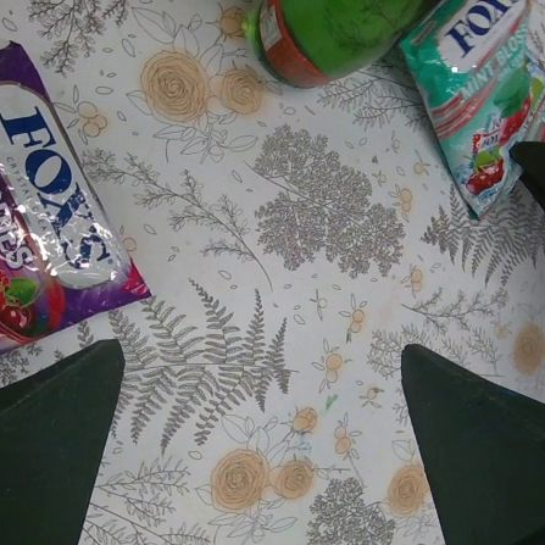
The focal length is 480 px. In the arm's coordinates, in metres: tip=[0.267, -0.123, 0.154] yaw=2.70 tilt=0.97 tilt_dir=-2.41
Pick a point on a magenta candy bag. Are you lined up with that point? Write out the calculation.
Magenta candy bag: at (4, 252)
Where the gripper would land, going straight down: (144, 326)
Offset right in the image: about -0.069 m
Offset up in the image: about 0.036 m
Image right, in the arm's axes = (cos(yaw), sin(yaw)) = (cos(2.70), sin(2.70)) = (-0.904, 0.427)
Image up, in the arm's axes = (-sin(yaw), cos(yaw)) = (-0.427, -0.904)
Move = offset right * image right + offset up * image up = -0.069 * (-0.904, 0.427) + 0.036 * (-0.427, -0.904) = (0.047, -0.062) m
Target = tip + move = (0.267, -0.123) + (0.047, -0.062) = (0.314, -0.185) m
Distance to move = sqrt(0.047^2 + (-0.062)^2) = 0.078 m
Lined up (within 0.02 m)? 0.078 >= 0.02, so no
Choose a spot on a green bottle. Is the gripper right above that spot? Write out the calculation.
Green bottle: at (311, 43)
Where the gripper would land, going straight down: (144, 326)
Offset right in the image: about 0.071 m
Offset up in the image: about 0.150 m
Image right, in the arm's axes = (cos(yaw), sin(yaw)) = (cos(2.70), sin(2.70)) = (-0.904, 0.427)
Image up, in the arm's axes = (-sin(yaw), cos(yaw)) = (-0.427, -0.904)
Move = offset right * image right + offset up * image up = 0.071 * (-0.904, 0.427) + 0.150 * (-0.427, -0.904) = (-0.128, -0.105) m
Target = tip + move = (0.267, -0.123) + (-0.128, -0.105) = (0.139, -0.228) m
Distance to move = sqrt((-0.128)^2 + (-0.105)^2) = 0.166 m
Lined up (within 0.02 m)? 0.166 >= 0.02, so no
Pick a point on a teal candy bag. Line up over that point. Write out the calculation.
Teal candy bag: at (489, 96)
Where the gripper would land, going straight down: (144, 326)
Offset right in the image: about 0.229 m
Offset up in the image: about 0.157 m
Image right, in the arm's axes = (cos(yaw), sin(yaw)) = (cos(2.70), sin(2.70)) = (-0.904, 0.427)
Image up, in the arm's axes = (-sin(yaw), cos(yaw)) = (-0.427, -0.904)
Move = offset right * image right + offset up * image up = 0.229 * (-0.904, 0.427) + 0.157 * (-0.427, -0.904) = (-0.274, -0.044) m
Target = tip + move = (0.267, -0.123) + (-0.274, -0.044) = (-0.007, -0.167) m
Distance to move = sqrt((-0.274)^2 + (-0.044)^2) = 0.278 m
Lined up to begin with (within 0.02 m)? 0.278 >= 0.02, so no
